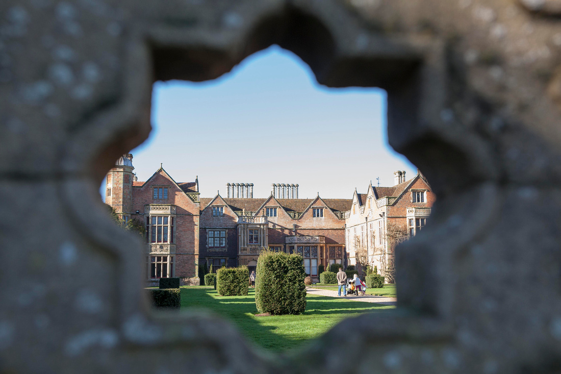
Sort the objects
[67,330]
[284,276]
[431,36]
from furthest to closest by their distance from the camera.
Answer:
1. [284,276]
2. [431,36]
3. [67,330]

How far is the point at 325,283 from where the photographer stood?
3966 centimetres

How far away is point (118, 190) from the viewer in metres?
36.2

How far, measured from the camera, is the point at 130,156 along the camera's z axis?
36406mm

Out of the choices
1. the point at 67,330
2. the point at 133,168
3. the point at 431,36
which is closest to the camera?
the point at 67,330

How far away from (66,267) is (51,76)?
0.84 meters

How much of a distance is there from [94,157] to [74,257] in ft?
1.45

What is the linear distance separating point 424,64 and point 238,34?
924 millimetres

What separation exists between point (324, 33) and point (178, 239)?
3829cm

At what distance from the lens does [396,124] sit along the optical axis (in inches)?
87.0

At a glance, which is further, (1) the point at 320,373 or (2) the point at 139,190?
(2) the point at 139,190

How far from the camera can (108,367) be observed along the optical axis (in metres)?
1.64

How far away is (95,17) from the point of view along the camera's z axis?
1814mm

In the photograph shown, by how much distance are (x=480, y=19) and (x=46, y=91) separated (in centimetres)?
211

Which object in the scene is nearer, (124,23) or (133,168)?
(124,23)

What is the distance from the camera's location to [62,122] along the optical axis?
5.66ft

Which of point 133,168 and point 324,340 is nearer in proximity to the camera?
point 324,340

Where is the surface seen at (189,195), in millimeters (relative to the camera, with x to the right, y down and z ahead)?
(-9053, 867, 39500)

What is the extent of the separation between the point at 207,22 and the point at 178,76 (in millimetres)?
369

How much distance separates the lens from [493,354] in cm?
182

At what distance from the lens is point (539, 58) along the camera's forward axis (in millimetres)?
2012

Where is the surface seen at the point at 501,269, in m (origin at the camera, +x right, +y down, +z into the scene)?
(1.04, 0.39, 1.87)

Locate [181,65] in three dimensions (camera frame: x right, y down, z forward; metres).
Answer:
(-0.50, -0.62, 2.00)
